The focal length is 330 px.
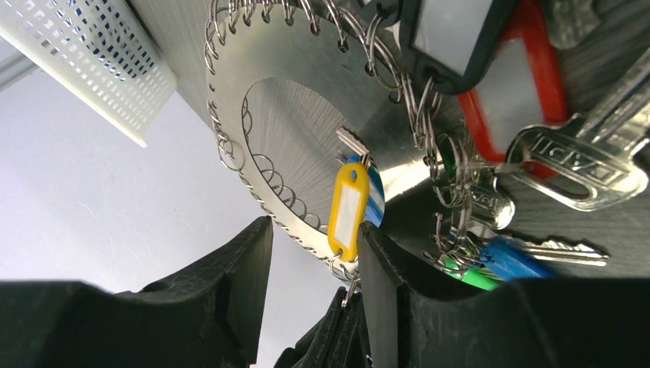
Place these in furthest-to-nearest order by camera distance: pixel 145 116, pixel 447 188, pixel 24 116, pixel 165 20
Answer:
1. pixel 24 116
2. pixel 145 116
3. pixel 165 20
4. pixel 447 188

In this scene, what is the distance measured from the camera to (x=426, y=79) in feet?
0.278

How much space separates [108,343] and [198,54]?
293mm

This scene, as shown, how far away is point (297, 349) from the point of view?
0.743 feet

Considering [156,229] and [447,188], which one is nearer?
[447,188]

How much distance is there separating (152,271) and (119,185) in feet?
0.634

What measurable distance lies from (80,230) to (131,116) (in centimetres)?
37.8

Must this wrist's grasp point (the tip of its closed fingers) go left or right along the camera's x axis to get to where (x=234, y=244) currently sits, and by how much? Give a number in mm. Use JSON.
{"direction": "left", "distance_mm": 26}

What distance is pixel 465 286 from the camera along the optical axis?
0.075m

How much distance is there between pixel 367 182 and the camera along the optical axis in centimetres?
14.7

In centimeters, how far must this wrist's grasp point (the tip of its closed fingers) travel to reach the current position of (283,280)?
64.2

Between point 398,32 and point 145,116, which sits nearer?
point 398,32

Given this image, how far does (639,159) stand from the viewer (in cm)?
6.2

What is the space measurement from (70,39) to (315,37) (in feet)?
1.053

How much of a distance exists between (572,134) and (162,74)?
1.619 feet

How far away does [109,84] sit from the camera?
0.378 m

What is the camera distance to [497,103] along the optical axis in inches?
3.07

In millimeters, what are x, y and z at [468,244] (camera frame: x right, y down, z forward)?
(57, 22, 128)

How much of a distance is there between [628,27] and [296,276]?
29.82 inches

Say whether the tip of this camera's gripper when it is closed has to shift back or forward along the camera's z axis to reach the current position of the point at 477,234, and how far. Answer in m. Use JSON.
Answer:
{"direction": "back", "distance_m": 0.026}

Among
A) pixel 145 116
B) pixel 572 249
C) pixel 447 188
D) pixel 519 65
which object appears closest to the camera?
pixel 519 65

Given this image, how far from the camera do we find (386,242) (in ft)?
0.368

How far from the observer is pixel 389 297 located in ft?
0.267

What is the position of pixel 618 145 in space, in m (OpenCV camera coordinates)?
(0.057, -0.008, 0.063)

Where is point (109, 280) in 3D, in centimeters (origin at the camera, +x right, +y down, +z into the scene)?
(-43.1, 18.9, 66.9)

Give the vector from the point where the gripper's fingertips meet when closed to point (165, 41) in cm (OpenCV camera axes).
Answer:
(-16.3, -17.6, 20.3)
